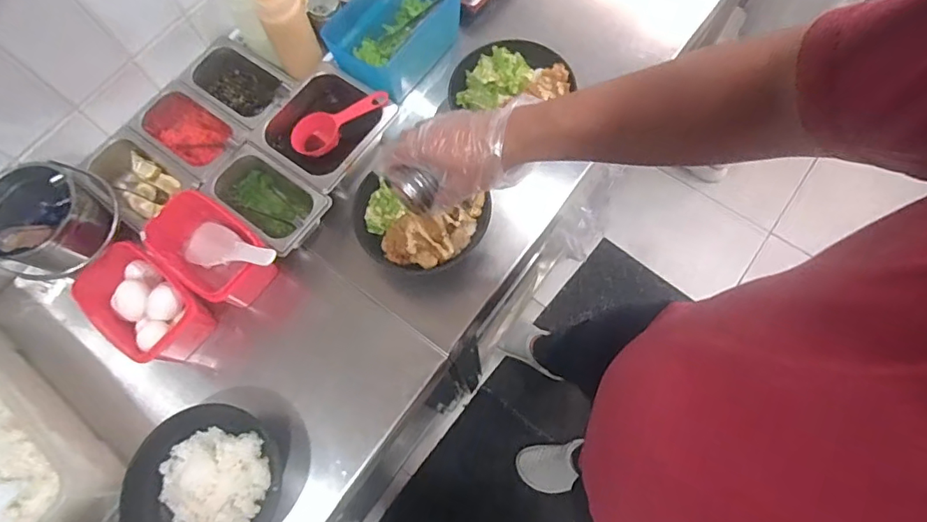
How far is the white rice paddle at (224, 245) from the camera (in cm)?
68.2
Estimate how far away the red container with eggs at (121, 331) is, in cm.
68.0
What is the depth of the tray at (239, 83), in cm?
79.9
